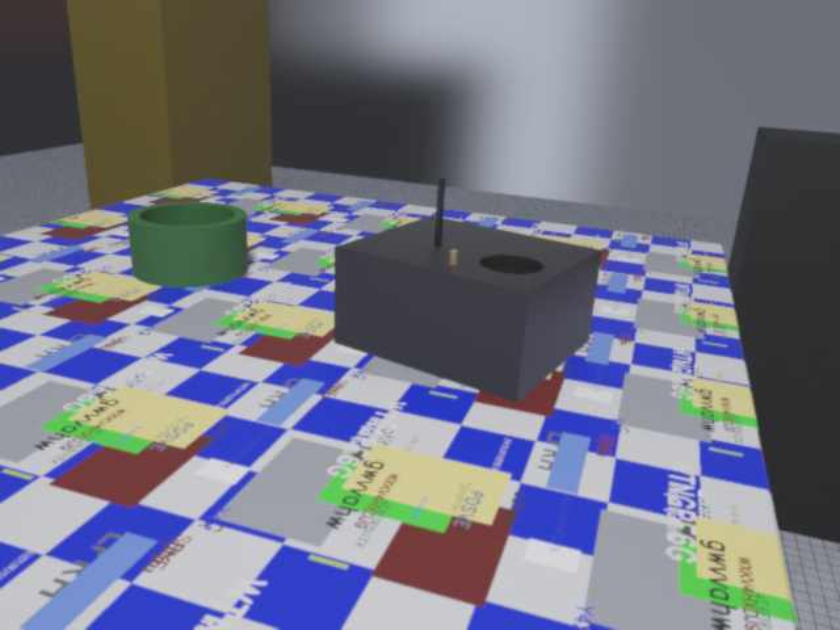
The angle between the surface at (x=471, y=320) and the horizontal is 90 deg.
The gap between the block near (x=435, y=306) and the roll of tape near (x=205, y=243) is 144 mm.
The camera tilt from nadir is 69 deg.
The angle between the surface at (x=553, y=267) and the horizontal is 0 deg.
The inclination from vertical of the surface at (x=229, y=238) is 0 deg.
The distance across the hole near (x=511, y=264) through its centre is 40 mm.
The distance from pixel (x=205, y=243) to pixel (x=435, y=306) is 228 mm.
